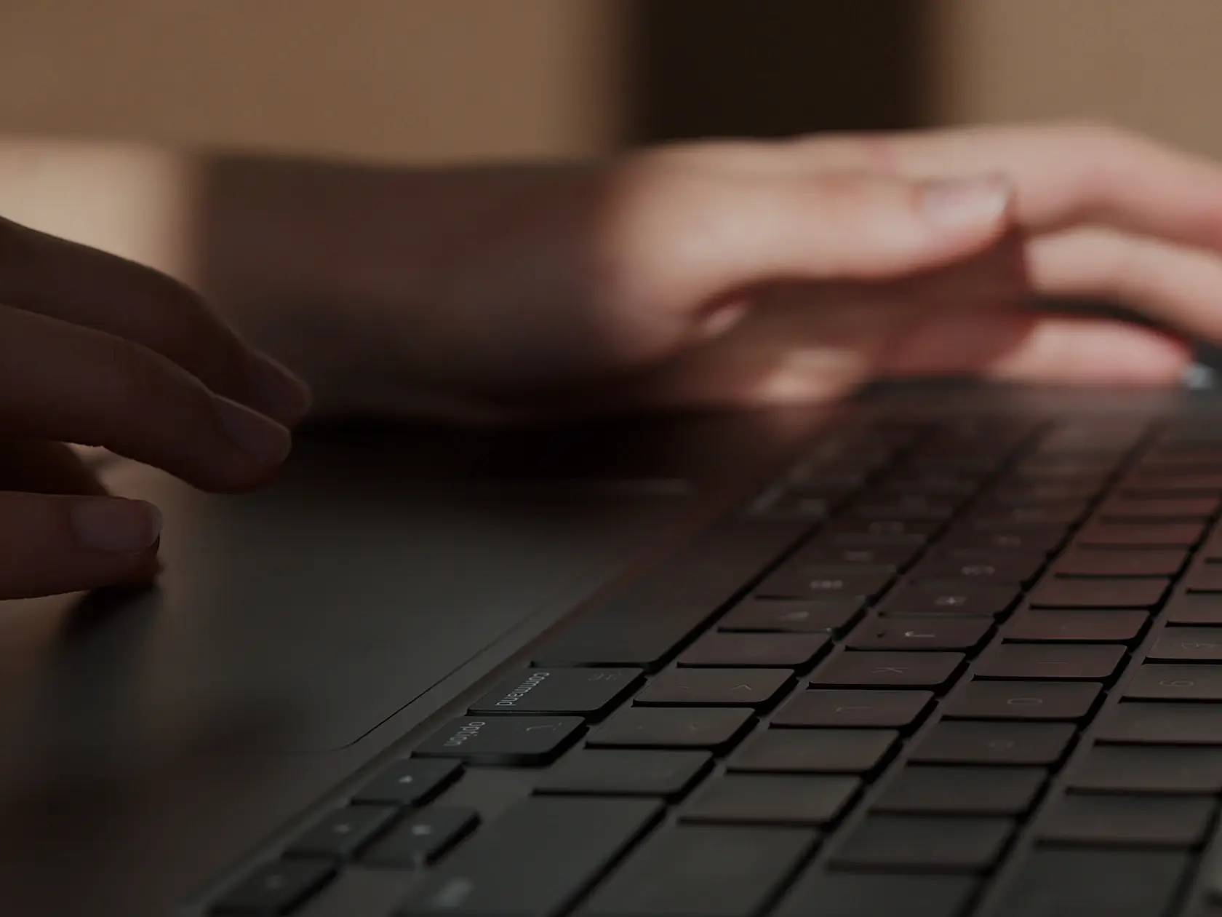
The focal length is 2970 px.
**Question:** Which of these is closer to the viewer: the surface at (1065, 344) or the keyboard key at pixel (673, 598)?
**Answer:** The keyboard key at pixel (673, 598).

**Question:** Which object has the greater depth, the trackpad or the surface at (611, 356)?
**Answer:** The surface at (611, 356).

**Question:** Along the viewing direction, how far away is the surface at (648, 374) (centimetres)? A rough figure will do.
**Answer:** Roughly 52 cm.

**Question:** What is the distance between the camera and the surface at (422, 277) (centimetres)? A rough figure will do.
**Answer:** Roughly 52 cm.

